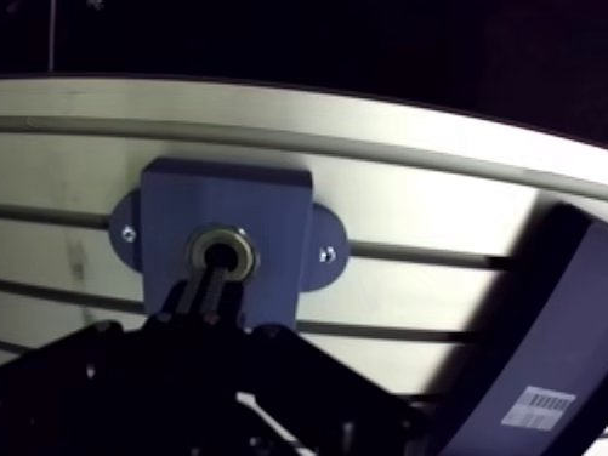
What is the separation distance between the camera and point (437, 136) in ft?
0.689

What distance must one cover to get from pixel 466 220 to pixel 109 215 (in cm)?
18.5

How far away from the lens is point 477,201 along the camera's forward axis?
0.733 feet

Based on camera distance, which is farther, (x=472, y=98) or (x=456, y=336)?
(x=456, y=336)

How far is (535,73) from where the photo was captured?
199mm

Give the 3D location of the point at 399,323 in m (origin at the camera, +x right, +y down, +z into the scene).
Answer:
(0.053, 0.052, 0.250)

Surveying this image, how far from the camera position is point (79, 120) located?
20.9 centimetres

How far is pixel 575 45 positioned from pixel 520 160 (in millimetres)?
69

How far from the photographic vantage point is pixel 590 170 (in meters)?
0.216

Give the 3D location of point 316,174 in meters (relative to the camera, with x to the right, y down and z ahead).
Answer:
(0.006, -0.025, 0.218)

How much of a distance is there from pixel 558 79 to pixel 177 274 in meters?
0.210

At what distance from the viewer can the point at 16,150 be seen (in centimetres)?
20.9

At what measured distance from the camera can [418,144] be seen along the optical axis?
0.694 feet

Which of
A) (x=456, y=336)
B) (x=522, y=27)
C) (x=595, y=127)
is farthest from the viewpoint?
(x=456, y=336)

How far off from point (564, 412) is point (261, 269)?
0.813ft

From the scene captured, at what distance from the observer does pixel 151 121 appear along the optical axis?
0.211 meters

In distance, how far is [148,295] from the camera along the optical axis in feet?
0.698

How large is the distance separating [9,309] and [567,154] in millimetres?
337

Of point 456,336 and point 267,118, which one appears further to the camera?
point 456,336

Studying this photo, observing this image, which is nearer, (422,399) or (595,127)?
(595,127)

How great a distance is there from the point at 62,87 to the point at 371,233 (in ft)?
0.558

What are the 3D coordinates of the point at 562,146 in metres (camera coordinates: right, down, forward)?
(0.133, -0.043, 0.211)

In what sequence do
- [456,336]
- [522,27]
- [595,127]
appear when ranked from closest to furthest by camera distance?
[522,27]
[595,127]
[456,336]
